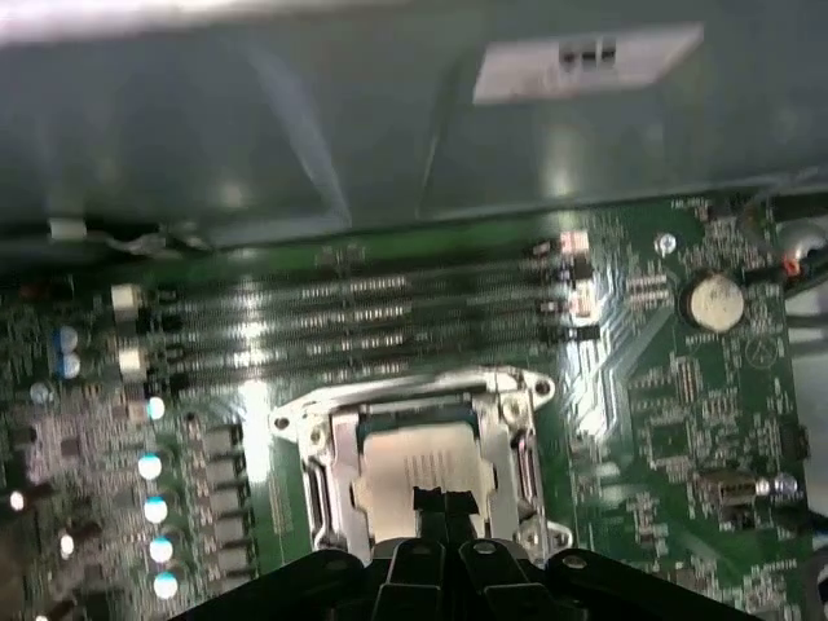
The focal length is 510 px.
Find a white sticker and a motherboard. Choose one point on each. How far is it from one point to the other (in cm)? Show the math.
White sticker: pixel (559, 67), depth ≈ 7.6 cm
Motherboard: pixel (220, 414), depth ≈ 18.5 cm
Difference in the image plane ≈ 11.7 cm
Depth difference = 18.5 - 7.6 = 10.9 cm
Distance = √(difference in the image plane² + depth difference²) = √(11.7² + 10.9²) = 16.0 cm
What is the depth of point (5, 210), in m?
0.121
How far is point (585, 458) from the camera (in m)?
0.191
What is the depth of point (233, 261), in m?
0.184
